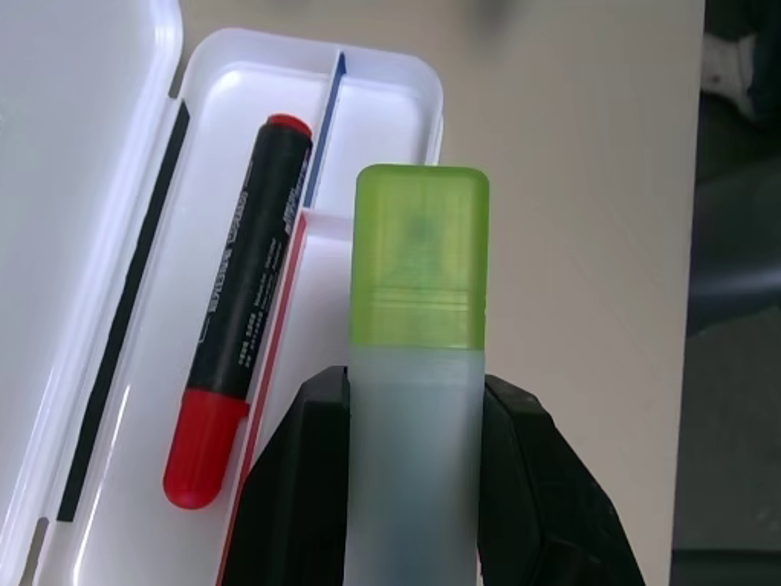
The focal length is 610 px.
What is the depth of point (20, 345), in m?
0.16
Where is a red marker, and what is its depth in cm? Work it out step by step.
Location: (233, 360)
Opposite edges: (189, 508), (287, 115)
Apparent size = sqrt((287 - 189)^2 + (508 - 115)^2) = 405 px
Actual size: about 12.2 cm
Distance from the camera = focal length * actual size / apparent size = 610 * 12.2 / 405 = 18.4 cm
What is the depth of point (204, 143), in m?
0.20
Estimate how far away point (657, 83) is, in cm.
21.9
